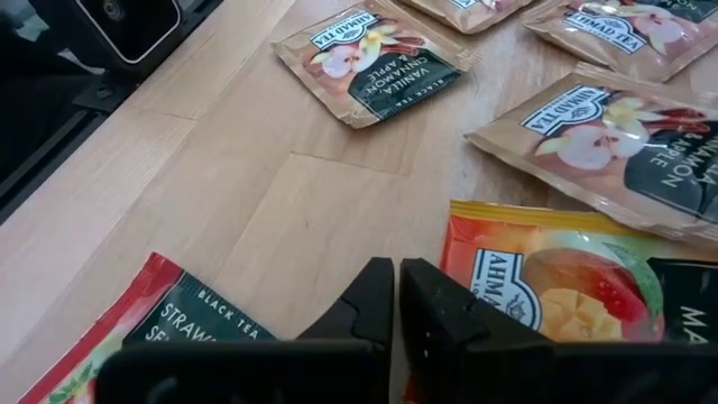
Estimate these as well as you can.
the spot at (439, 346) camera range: 0.070 m
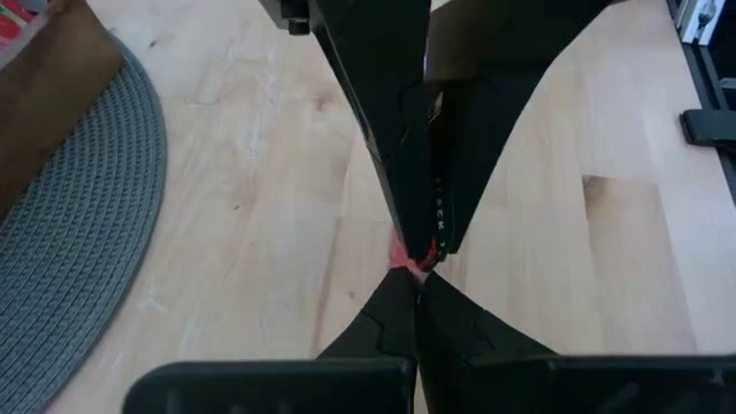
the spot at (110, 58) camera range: 0.239 m
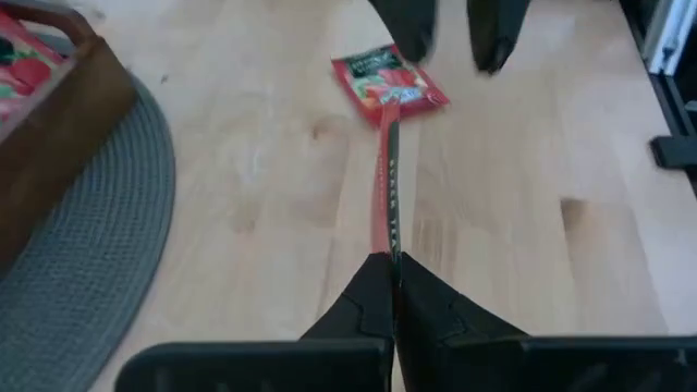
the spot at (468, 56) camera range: 0.299 m
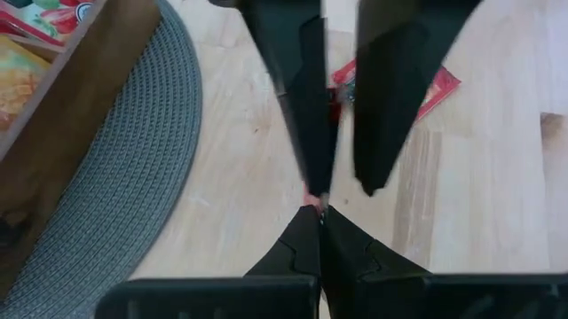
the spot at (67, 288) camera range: 0.176 m
